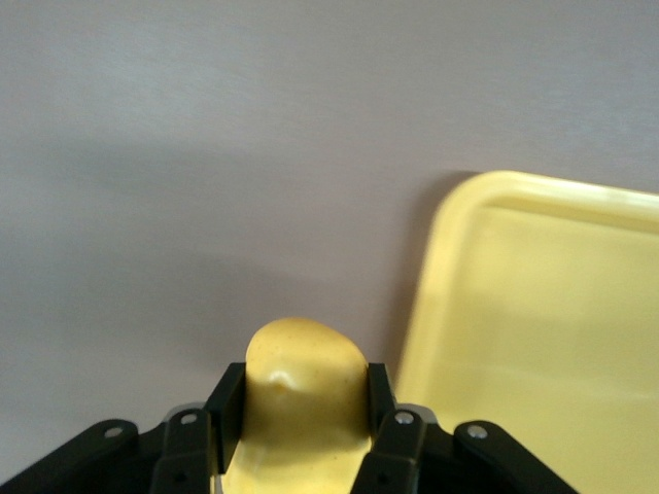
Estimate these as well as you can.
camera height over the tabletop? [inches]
10.5
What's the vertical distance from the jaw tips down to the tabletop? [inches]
5.1
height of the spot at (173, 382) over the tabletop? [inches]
0.0
